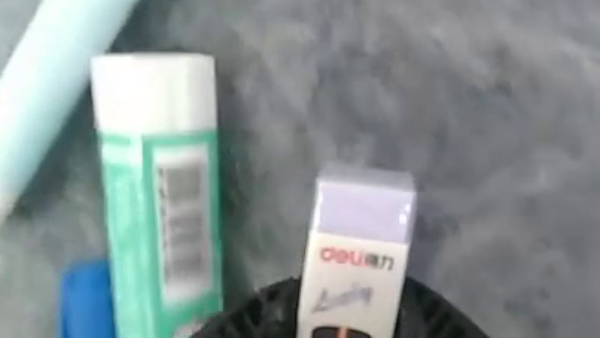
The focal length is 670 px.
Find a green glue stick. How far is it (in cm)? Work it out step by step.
Pixel: (154, 99)
Opposite edges: (107, 224), (217, 220)
Apparent span = sqrt((217 - 107)^2 + (224 - 220)^2) = 110 px
Physical span ≈ 1.9 cm
Depth = focal length * physical span / apparent span = 670 * 1.9 / 110 = 11.6 cm
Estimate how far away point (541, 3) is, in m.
0.12
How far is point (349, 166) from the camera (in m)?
0.13
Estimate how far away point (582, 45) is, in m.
0.12
